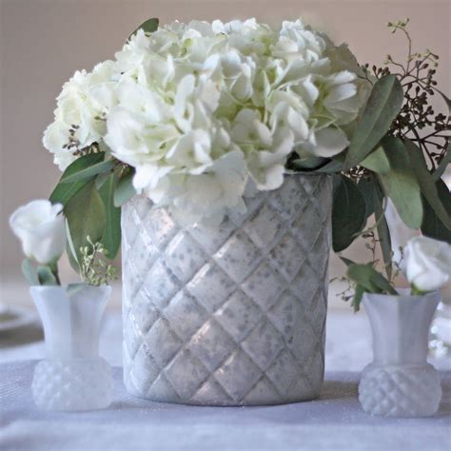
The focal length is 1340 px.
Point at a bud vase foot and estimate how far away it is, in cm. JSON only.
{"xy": [72, 384], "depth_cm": 86.5}
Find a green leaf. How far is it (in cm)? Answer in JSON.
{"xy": [382, 228], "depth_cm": 94.2}
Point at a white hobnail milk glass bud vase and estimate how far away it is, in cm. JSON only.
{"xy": [400, 357], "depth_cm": 86.1}
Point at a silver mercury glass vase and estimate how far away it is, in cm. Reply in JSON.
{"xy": [228, 300], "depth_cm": 88.7}
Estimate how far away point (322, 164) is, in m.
0.899
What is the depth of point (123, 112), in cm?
85.3
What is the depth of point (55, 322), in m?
0.870
